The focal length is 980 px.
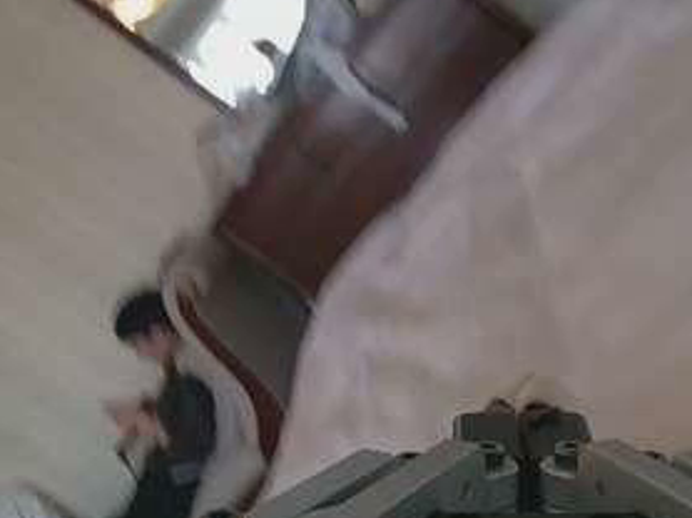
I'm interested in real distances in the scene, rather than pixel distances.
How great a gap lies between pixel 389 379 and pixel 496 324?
21.4 cm

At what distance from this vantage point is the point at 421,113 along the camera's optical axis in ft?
9.99

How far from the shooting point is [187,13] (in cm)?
346.7

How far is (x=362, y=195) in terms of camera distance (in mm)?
3158

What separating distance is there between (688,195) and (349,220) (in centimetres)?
257.8

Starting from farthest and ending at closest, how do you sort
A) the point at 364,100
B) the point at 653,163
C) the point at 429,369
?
the point at 364,100 → the point at 429,369 → the point at 653,163

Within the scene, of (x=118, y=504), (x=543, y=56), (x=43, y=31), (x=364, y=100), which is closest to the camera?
(x=543, y=56)

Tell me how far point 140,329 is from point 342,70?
1.09 metres

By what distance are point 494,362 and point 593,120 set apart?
12.66 inches

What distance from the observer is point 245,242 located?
3.26 meters

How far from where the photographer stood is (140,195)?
374.6 cm

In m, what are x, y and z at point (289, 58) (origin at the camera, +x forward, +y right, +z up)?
(3.116, -0.173, 0.639)

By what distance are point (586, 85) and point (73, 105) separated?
2903mm

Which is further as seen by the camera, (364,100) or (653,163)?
(364,100)

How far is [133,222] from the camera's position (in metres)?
3.78

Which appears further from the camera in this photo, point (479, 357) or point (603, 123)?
point (603, 123)

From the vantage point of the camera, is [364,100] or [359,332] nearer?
[359,332]

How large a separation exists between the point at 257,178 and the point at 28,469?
1.81 meters

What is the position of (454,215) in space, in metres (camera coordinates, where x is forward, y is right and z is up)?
(1.243, 0.140, 0.056)

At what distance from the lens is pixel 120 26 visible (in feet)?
11.50

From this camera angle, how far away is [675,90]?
0.77 m

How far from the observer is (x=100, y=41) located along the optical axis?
3567mm

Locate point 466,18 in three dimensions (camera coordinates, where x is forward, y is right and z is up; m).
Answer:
(2.938, 0.371, 0.737)
